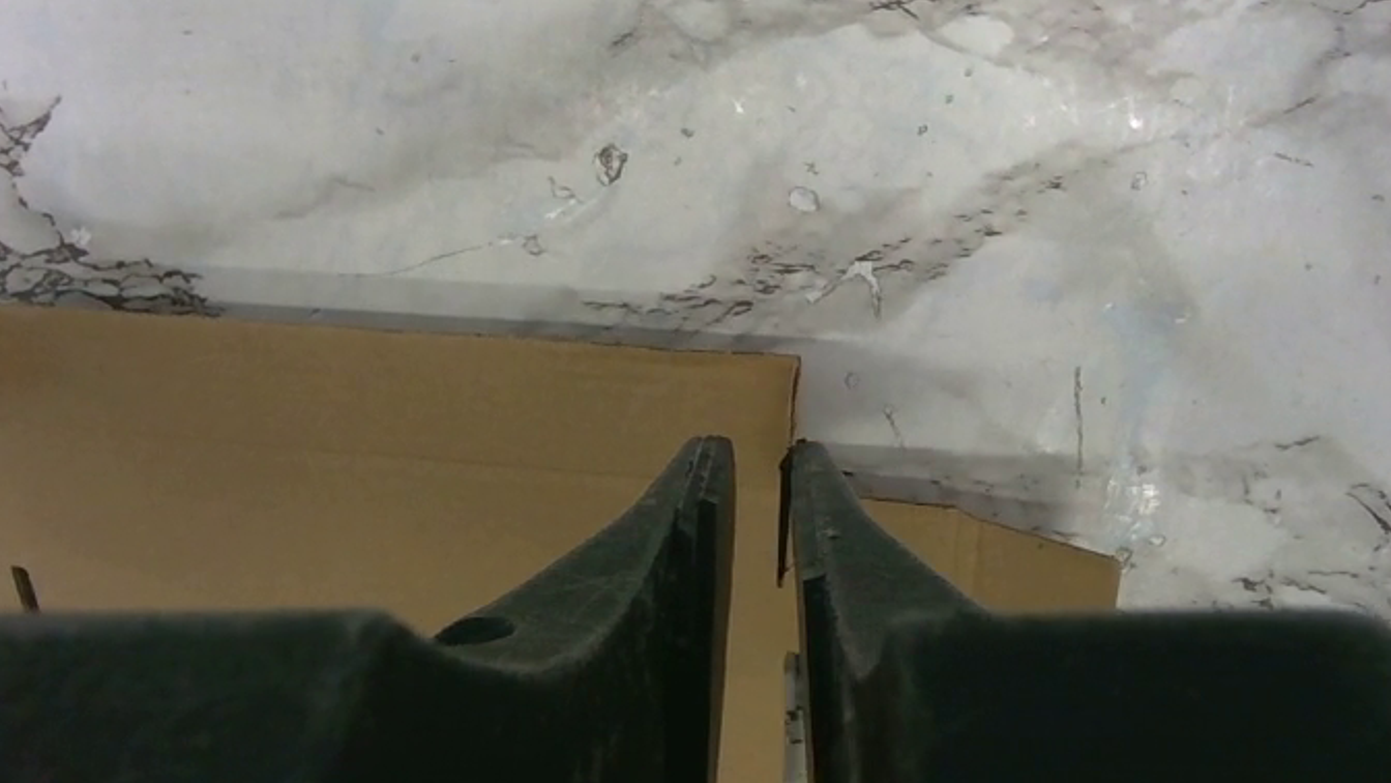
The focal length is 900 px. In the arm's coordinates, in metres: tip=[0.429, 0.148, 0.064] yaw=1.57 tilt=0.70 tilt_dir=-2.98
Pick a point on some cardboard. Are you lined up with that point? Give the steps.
Cardboard: at (191, 462)
Going straight down, the gripper lands at: (794, 398)
Error right in the image: about -0.148 m
Error up in the image: about -0.020 m
Image right, in the arm's axes = (cos(yaw), sin(yaw)) = (cos(1.57), sin(1.57)) = (0.001, 1.000)
Image up, in the arm's axes = (-sin(yaw), cos(yaw)) = (-1.000, 0.001)
Move = error right * image right + error up * image up = -0.148 * (0.001, 1.000) + (-0.020) * (-1.000, 0.001) = (0.020, -0.148) m
Target = tip + move = (0.429, 0.148) + (0.020, -0.148) = (0.449, 0.000) m
Length of the move = sqrt(0.020^2 + (-0.148)^2) = 0.149 m
Lined up (within 0.02 m)? 0.149 >= 0.02, so no
